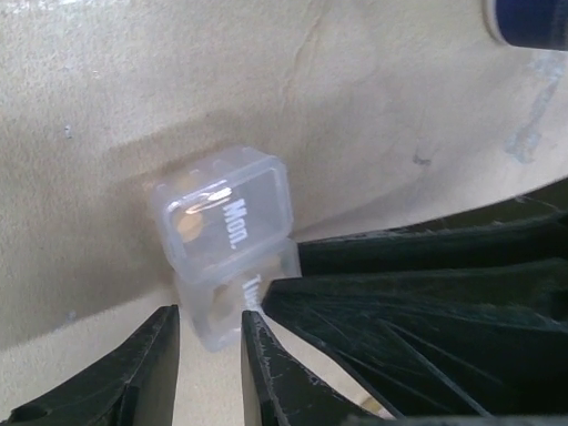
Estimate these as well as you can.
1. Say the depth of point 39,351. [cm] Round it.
14
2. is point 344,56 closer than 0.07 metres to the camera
No.
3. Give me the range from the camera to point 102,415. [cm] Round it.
7
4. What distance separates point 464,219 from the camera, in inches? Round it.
6
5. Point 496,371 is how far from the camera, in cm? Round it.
13
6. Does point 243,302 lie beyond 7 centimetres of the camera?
Yes.
